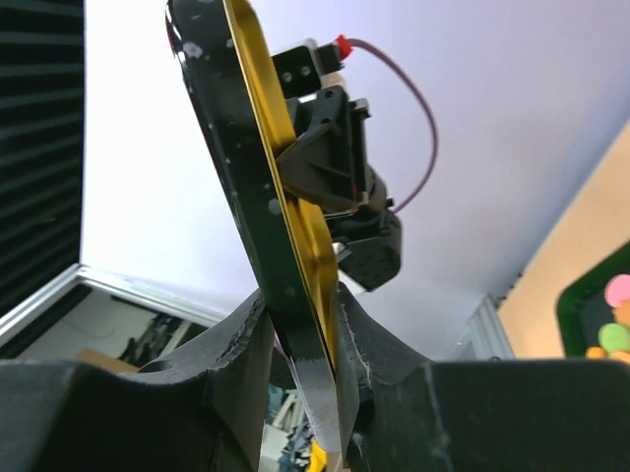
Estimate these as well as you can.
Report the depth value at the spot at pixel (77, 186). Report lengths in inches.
97.5
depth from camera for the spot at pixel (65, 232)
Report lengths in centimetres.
251.0
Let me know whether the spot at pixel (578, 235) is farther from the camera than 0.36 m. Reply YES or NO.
YES
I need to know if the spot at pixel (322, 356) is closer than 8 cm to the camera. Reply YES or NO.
NO
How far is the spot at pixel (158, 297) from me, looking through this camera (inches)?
36.4
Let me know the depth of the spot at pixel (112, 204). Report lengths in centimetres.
85.1
